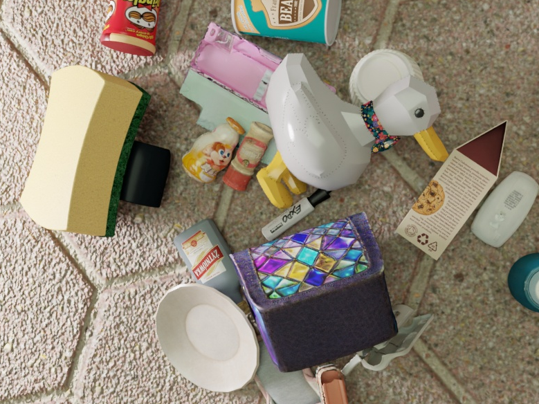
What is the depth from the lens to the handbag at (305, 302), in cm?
89.2
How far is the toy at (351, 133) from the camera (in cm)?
88.6
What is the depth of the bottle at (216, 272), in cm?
100.1
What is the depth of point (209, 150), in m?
0.961
